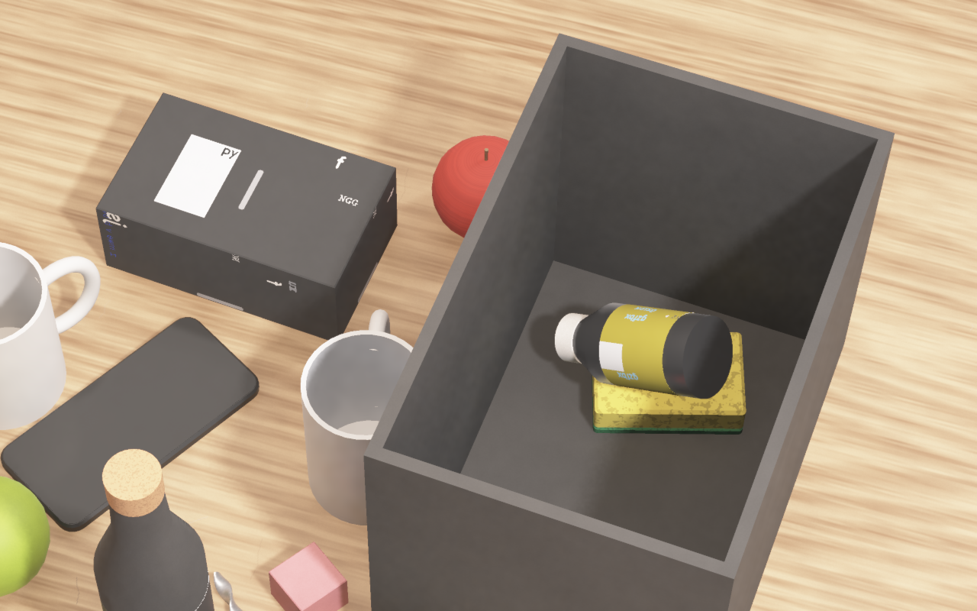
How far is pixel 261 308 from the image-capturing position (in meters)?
1.634

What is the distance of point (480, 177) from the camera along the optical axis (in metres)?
1.632

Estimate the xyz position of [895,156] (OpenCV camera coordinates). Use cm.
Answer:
(27.0, -9.8, 172.2)

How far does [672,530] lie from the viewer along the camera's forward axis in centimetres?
156.2

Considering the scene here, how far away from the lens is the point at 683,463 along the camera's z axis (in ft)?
5.208

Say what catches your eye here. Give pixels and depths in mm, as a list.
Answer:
- bottle (649, 348): 1527 mm

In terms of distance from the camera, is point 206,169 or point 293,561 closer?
point 293,561

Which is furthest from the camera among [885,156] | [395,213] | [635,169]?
[395,213]

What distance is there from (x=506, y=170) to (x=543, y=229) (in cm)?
16.2

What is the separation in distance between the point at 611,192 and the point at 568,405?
136 millimetres

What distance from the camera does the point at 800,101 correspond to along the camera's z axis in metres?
1.747

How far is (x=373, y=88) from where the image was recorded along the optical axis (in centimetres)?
174.7

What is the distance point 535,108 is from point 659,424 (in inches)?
9.28

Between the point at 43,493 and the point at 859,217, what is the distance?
517 millimetres

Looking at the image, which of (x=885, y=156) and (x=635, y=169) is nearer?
(x=885, y=156)

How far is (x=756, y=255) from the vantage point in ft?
5.198

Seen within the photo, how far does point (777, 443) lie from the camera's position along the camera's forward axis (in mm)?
1344

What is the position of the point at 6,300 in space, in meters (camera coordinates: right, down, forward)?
(-0.298, -0.003, 1.608)
